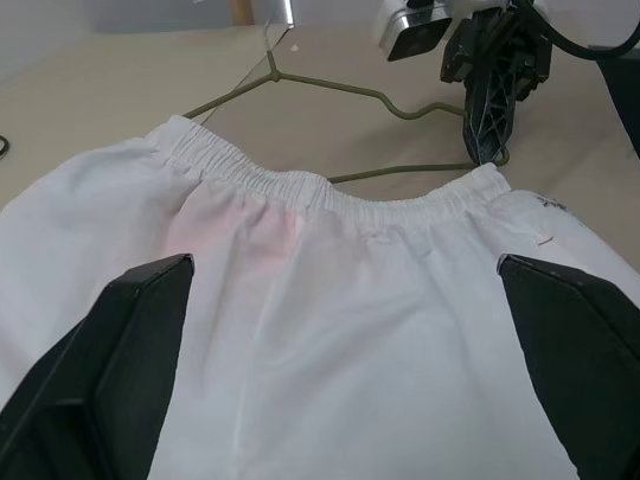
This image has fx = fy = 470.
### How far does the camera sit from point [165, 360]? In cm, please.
8.3 centimetres.

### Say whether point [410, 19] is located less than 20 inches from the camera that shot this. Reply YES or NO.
YES.

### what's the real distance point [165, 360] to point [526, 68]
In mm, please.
325 millimetres.

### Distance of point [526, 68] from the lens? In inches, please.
12.7 inches.

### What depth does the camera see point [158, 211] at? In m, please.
0.287 metres.

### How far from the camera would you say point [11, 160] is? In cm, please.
44.6 centimetres.

